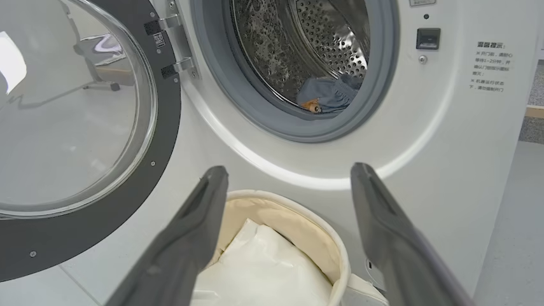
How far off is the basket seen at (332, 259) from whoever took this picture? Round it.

The range from the camera to the basket seen at (332, 259) is 50 centimeters.

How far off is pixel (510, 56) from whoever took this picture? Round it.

The range from the camera to pixel (510, 56) is 27 centimeters.

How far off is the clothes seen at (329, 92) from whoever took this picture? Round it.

The range from the camera to the clothes seen at (329, 92) is 56 centimeters.

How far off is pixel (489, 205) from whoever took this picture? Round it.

The range from the camera to pixel (489, 205) is 36 centimeters.

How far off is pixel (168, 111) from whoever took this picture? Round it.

The range from the camera to pixel (168, 111) is 58 centimeters.

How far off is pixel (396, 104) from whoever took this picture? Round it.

The range from the camera to pixel (396, 104) is 39 centimeters.

